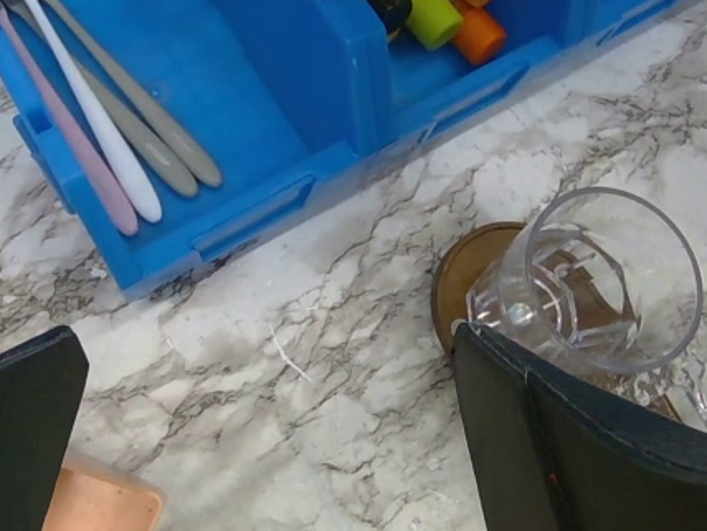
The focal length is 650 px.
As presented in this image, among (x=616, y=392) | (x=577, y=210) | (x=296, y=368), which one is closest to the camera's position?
(x=616, y=392)

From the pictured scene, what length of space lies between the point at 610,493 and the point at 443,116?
31.6 centimetres

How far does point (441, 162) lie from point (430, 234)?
0.163 feet

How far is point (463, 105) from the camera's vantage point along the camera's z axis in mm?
379

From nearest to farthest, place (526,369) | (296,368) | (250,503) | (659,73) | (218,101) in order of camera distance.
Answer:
(526,369)
(250,503)
(296,368)
(218,101)
(659,73)

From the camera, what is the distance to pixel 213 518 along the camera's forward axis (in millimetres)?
333

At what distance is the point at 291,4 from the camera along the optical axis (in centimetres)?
32.0

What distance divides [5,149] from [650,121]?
1.387 ft

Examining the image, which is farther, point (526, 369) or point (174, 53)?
point (174, 53)

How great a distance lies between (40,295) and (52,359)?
0.245m

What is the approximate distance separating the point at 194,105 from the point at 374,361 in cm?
18.8

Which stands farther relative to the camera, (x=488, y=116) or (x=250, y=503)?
(x=488, y=116)

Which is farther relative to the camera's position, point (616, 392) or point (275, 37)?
point (275, 37)

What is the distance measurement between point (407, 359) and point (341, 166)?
0.119 meters

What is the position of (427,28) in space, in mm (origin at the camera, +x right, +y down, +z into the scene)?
(45, -146, 403)

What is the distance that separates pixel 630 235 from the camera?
0.322 metres

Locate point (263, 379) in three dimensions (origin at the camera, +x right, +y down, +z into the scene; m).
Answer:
(-0.050, 0.063, 0.358)

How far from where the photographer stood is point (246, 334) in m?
0.362

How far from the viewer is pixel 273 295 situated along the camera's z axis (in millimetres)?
372

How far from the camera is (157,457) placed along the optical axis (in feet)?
1.098

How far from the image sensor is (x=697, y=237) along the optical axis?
1.470ft

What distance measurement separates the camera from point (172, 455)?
337 millimetres

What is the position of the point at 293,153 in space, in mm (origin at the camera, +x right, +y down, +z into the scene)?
(-37, -68, 392)
